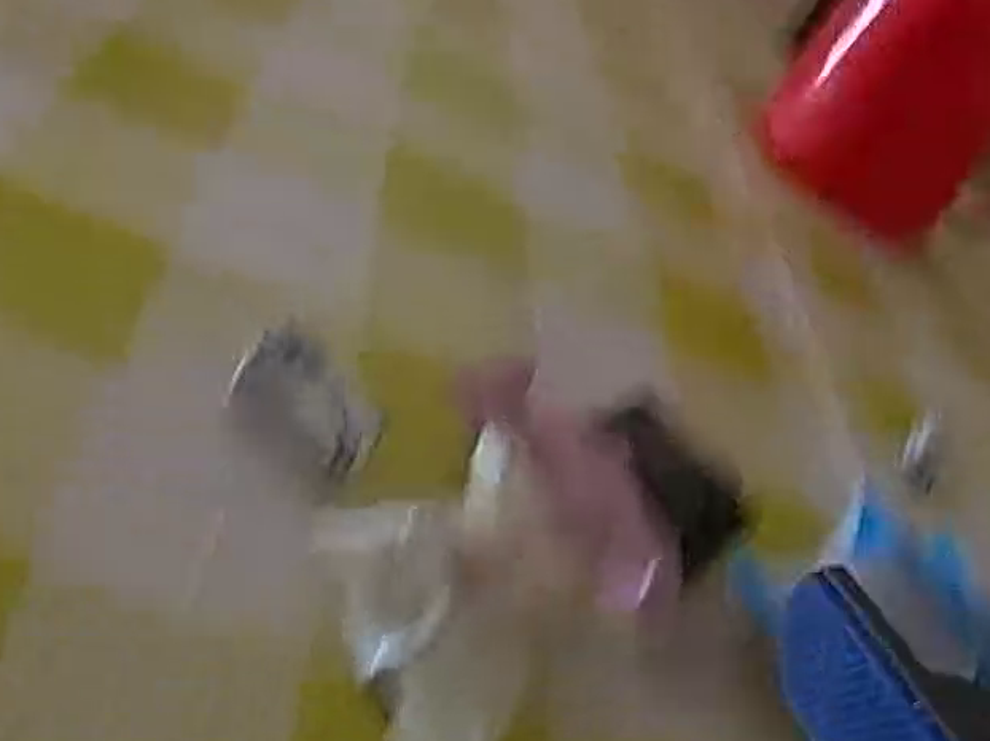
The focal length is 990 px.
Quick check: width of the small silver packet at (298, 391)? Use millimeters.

38 millimetres

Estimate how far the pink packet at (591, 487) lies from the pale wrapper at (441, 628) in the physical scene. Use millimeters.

67 millimetres

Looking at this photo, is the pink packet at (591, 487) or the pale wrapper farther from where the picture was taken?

the pink packet

